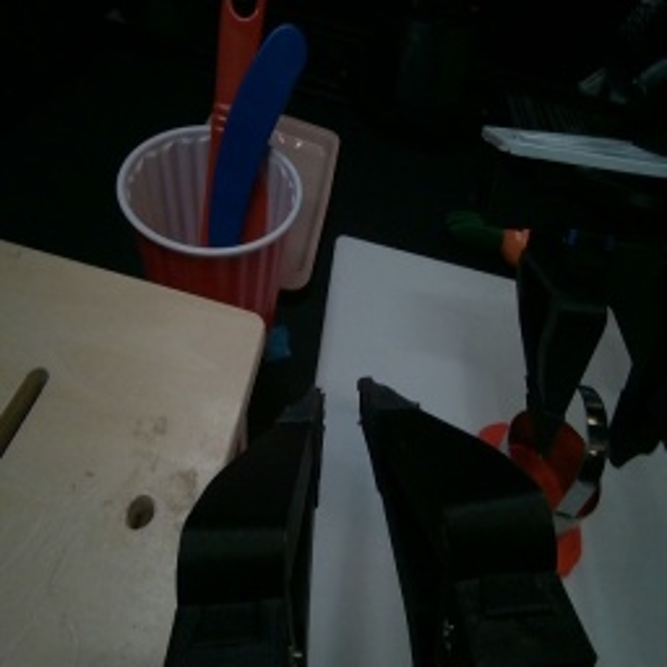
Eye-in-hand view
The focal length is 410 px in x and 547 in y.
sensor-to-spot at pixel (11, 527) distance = 11.9 centimeters.
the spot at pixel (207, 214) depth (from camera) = 26.3 centimeters.
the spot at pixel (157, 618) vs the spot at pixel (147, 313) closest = The spot at pixel (157, 618).
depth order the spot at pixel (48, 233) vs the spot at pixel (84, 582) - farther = The spot at pixel (48, 233).
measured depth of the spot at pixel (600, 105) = 54.5 centimeters.
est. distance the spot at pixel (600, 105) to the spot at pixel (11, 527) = 68.3 centimeters.
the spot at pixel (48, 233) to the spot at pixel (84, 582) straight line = 29.8 centimeters.
